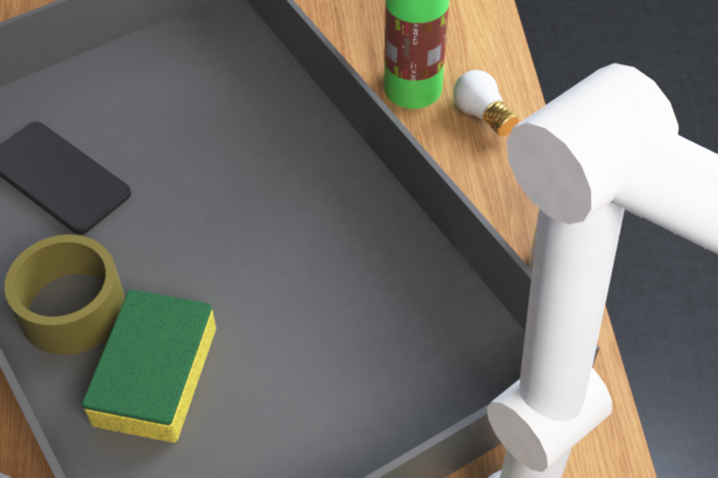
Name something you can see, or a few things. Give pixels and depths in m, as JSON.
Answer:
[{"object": "bulb", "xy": [484, 101], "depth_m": 1.061}]

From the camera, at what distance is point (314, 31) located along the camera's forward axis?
3.483ft

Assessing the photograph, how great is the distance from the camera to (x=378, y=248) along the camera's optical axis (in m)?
1.00

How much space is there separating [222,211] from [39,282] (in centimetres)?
17.7

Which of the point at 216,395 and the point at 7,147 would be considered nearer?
the point at 216,395

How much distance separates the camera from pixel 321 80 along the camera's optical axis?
1.10 m

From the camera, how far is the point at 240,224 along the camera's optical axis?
3.323ft

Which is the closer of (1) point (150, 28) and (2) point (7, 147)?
(2) point (7, 147)

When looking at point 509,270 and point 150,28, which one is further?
point 150,28

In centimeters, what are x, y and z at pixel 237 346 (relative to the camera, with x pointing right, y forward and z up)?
(-10.4, 93.5, -9.2)

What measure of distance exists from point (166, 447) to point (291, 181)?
0.29 metres

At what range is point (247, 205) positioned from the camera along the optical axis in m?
1.03

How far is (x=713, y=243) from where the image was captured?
1.613 ft

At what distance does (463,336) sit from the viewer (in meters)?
0.94

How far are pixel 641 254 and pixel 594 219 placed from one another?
161.4 cm

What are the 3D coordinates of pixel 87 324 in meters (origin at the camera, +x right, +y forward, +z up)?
(-0.225, 0.907, -0.071)

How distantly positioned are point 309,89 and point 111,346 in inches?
14.23

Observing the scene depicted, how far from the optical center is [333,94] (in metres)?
1.09
